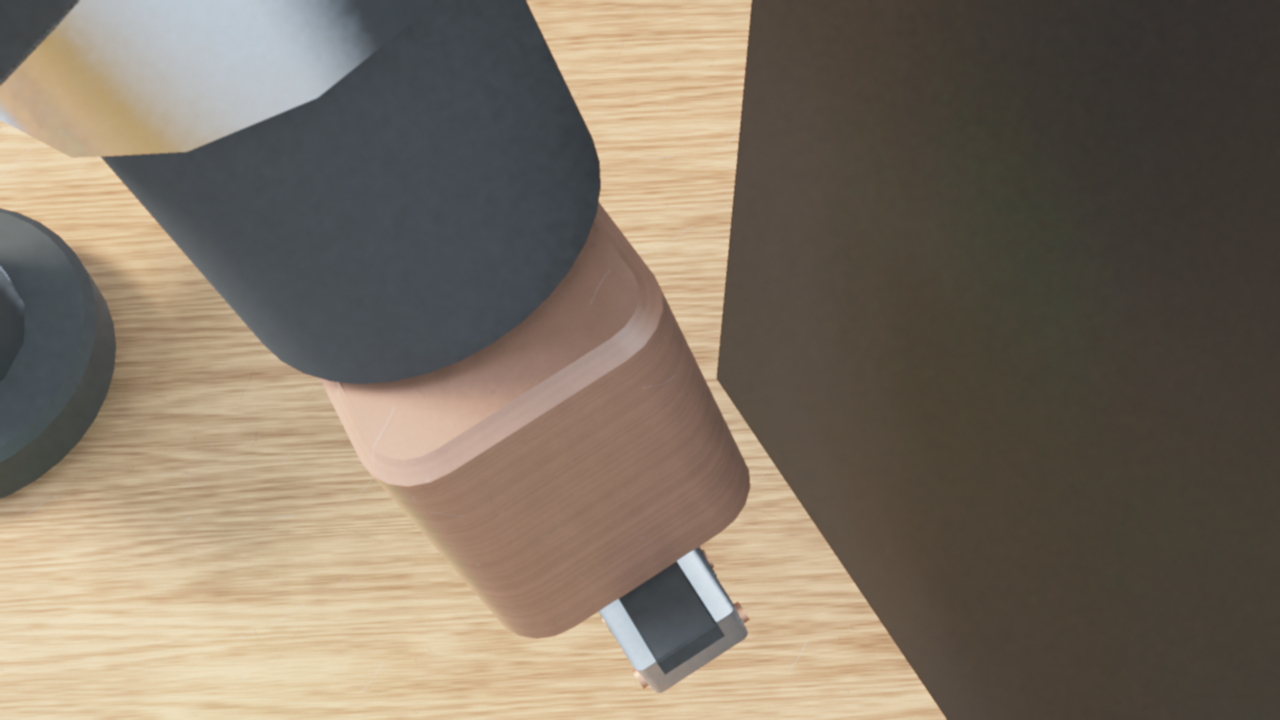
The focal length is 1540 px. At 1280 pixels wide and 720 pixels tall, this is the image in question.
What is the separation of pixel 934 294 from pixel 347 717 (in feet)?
1.205

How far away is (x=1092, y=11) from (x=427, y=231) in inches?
4.18

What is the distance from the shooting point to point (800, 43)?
33.5 centimetres

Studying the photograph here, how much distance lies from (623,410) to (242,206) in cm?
7.0

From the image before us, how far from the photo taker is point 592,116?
0.741 metres

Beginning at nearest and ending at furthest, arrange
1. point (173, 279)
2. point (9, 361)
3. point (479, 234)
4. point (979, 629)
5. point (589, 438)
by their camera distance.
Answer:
1. point (479, 234)
2. point (589, 438)
3. point (979, 629)
4. point (9, 361)
5. point (173, 279)

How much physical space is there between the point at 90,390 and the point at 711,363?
0.267 m

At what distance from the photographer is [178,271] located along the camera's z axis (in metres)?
0.704

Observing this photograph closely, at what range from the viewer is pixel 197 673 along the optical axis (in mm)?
621

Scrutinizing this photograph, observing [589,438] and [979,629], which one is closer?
[589,438]

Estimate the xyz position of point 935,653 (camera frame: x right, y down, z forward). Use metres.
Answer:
(0.087, 0.086, 0.451)

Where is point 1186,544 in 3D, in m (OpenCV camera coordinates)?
(0.102, 0.034, 0.286)

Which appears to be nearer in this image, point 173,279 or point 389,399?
point 389,399

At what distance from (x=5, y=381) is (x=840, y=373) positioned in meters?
0.392

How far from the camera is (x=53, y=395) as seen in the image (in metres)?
0.638

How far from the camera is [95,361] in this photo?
2.152ft

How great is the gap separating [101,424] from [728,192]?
0.300 m

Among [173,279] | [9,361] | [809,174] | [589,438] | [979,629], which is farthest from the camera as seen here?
[173,279]

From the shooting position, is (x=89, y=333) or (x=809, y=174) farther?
(x=89, y=333)

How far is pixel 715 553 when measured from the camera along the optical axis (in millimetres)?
643

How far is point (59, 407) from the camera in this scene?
0.638 m

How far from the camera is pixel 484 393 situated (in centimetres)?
24.1

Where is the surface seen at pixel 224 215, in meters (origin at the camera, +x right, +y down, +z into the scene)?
(-0.057, -0.020, 0.212)
